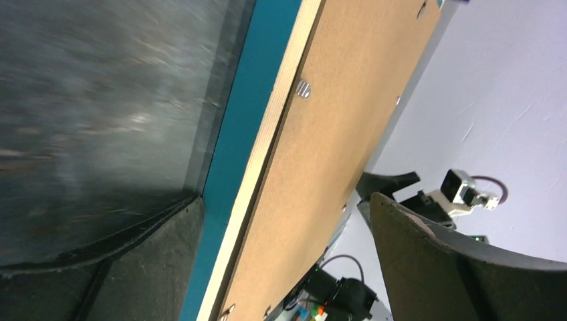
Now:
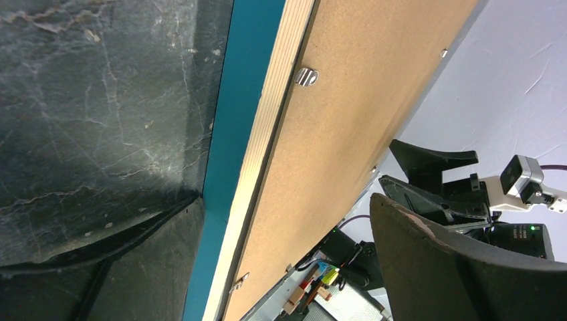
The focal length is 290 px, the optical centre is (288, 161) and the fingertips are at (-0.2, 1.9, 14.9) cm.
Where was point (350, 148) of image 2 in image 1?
[328, 176]
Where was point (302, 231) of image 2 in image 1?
[283, 264]
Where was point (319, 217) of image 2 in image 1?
[299, 250]
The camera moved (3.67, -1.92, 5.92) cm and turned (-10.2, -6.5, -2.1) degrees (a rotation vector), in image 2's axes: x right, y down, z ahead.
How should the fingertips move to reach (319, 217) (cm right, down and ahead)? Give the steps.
In image 1: (299, 250)
Lens distortion: small
Corrected for the turn = (299, 250) rotated by (10.2, 6.5, 2.1) degrees = (329, 197)
Parallax in y = 197 - 217 = -20 px
Pixels from centre = 197 - 161 = 36 px
Depth = (focal length * move down - pixels from centre * move ahead) / parallax = (290 * (-1.92) - 36 * 5.92) / (-20) = (-556.8 - 213.12) / (-20) = -769.92 / (-20) = 38.5 cm
Right of the camera = (x - centre x) * depth / focal length = (319 - 288) * 38.5 / 290 = 4.1 cm
Down from the camera = (y - centre y) * depth / focal length = (217 - 161) * 38.5 / 290 = 7.4 cm
Offset = (right, down, depth) - fingertips = (4.1, 7.4, 38.5) - (-0.2, 1.9, 14.9) = (4.3, 5.5, 23.6) cm
Between the fingers? no
